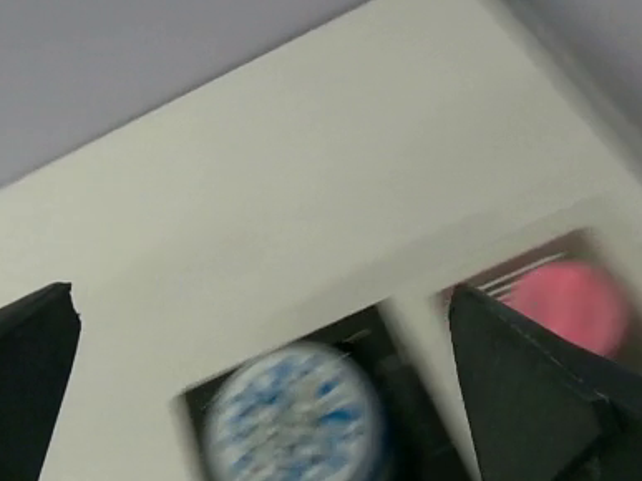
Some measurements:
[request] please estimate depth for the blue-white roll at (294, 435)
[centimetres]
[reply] Somewhere near 24.4 cm.
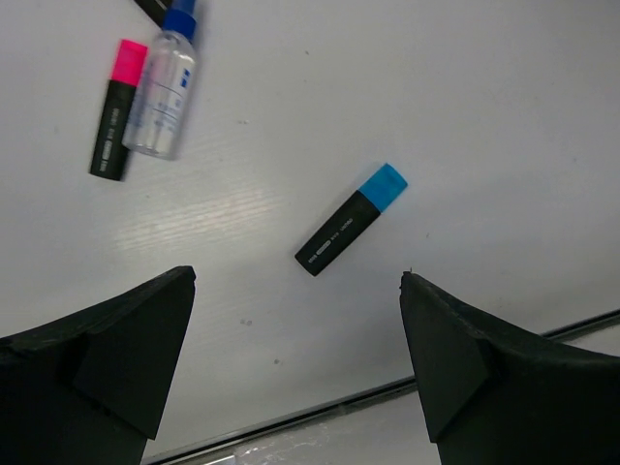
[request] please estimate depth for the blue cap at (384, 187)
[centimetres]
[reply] Somewhere near 29.9 cm.
